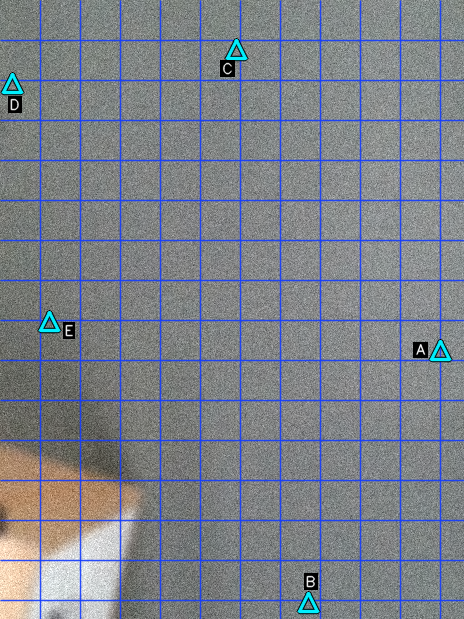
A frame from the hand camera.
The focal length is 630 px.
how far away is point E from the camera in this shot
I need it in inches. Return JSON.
{"answer_in": 23.9}
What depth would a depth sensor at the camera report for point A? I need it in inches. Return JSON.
{"answer_in": 21.3}
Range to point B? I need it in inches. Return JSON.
{"answer_in": 21.0}
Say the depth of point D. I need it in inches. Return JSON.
{"answer_in": 25.3}
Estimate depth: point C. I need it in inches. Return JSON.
{"answer_in": 23.7}
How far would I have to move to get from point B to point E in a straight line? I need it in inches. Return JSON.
{"answer_in": 14.0}
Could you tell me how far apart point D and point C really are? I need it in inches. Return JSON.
{"answer_in": 9.1}
